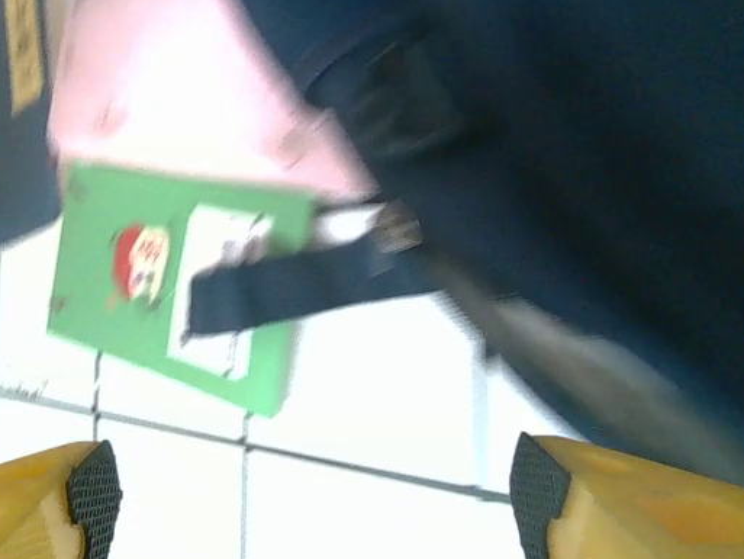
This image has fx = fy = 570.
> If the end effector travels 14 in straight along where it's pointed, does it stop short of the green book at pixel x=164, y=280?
no
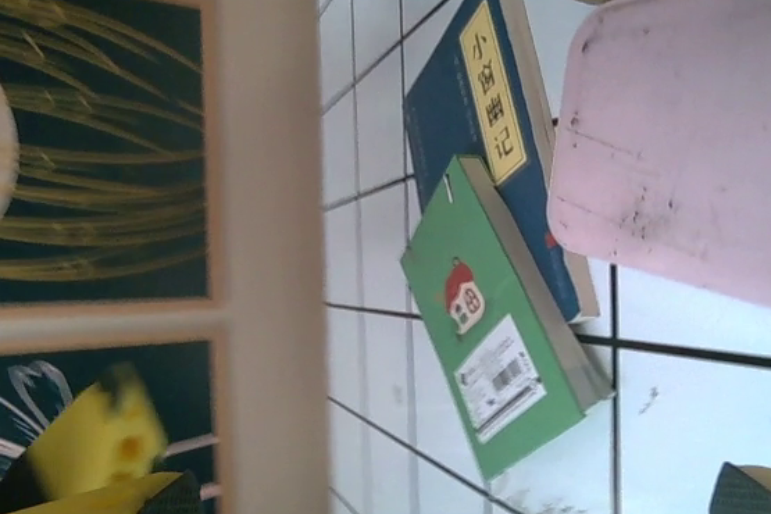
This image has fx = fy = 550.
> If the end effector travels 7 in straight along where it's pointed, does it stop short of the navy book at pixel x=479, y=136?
yes
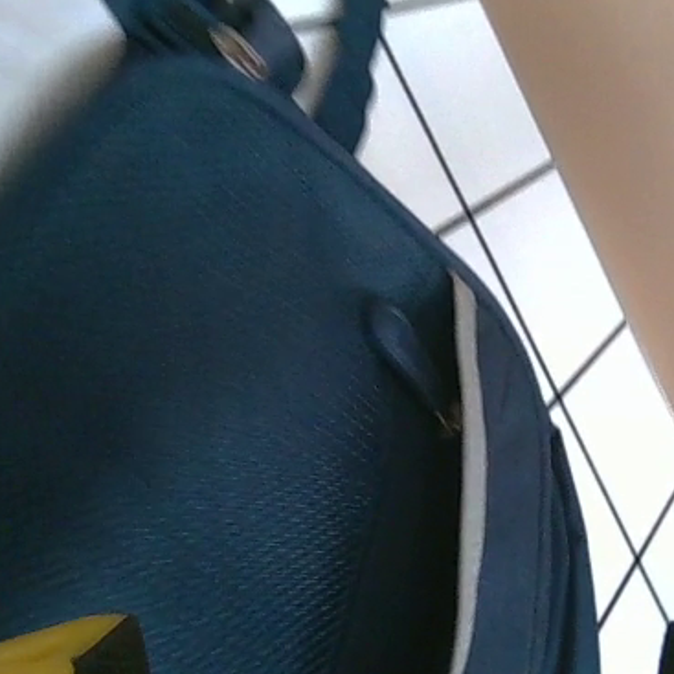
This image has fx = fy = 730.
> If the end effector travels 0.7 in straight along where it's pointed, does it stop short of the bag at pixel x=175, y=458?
yes
